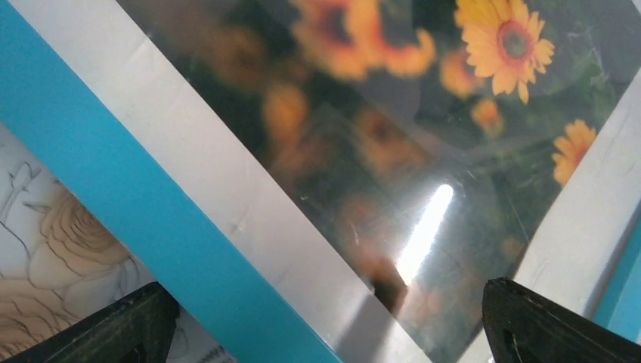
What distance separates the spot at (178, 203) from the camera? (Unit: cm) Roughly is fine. 9
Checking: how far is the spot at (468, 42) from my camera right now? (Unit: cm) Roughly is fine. 15
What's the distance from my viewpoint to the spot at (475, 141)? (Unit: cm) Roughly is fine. 14
